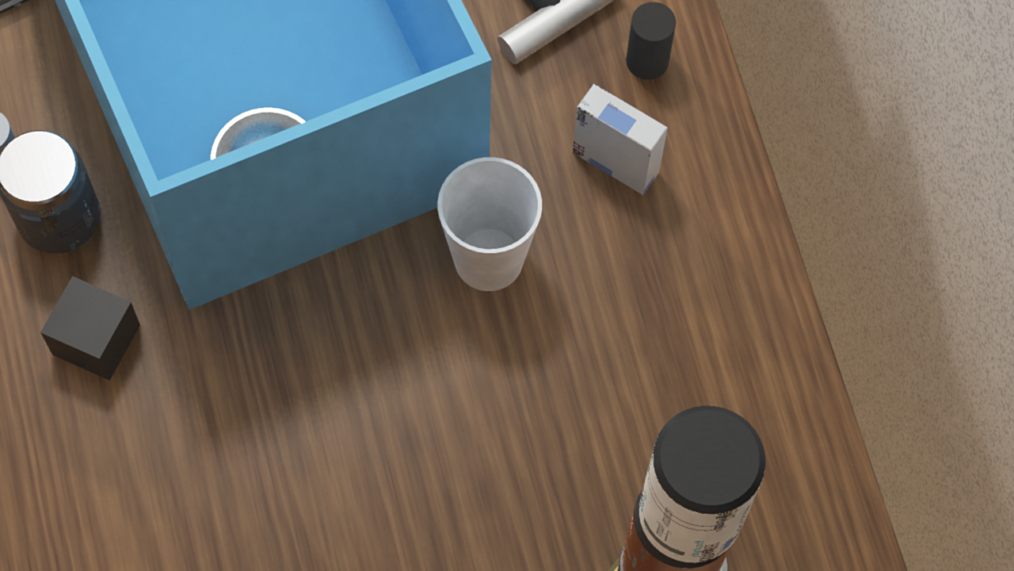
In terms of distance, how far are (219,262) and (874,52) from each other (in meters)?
0.633

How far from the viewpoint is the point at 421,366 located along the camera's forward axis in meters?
1.697

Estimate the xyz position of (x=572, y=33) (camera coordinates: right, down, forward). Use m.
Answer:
(0.054, -0.209, 1.806)

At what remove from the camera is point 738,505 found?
1.260 metres

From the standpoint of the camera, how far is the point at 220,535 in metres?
1.645

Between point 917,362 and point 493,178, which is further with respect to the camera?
point 917,362

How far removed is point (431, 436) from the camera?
1.676m

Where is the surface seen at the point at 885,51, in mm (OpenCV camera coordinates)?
(329, -204, 1888)

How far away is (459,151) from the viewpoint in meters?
1.667

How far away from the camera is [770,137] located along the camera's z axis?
93.05 inches

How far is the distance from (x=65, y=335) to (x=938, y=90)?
726mm

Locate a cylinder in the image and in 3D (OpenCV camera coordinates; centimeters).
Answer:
(650, 40), at (11.4, -19.5, 172.9)

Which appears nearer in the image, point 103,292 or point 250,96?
point 103,292

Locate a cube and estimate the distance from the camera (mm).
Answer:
(90, 327), 1650 mm

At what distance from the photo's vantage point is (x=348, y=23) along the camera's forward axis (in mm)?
1803

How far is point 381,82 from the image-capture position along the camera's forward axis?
1784mm

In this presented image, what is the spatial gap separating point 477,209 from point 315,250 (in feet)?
0.433

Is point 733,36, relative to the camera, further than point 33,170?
Yes

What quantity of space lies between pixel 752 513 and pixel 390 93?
1.403 feet
